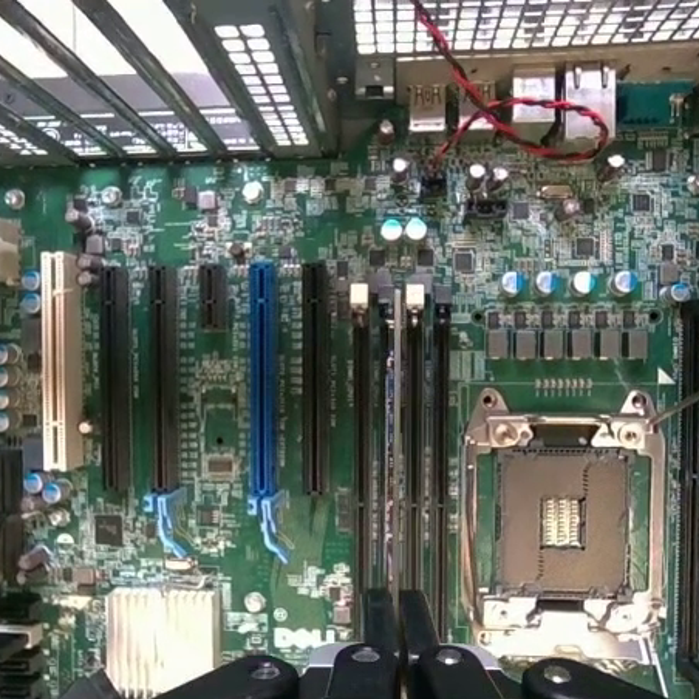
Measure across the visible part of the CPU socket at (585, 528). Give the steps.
Real size ≈ 7.8 cm
Endpoints: (461, 528), (664, 528)
Apparent size = 664 - 461 = 203 px
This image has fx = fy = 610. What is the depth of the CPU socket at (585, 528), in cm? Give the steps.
Depth = focal length × real size / apparent size = 610 × 7.8 / 203 = 23.4 cm
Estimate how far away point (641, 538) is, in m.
0.234
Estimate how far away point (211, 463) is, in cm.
24.8
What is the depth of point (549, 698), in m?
0.088
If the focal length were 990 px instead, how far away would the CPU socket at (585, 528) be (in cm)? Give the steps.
Depth = focal length × real size / apparent size = 990 × 7.8 / 203 = 38.0 cm
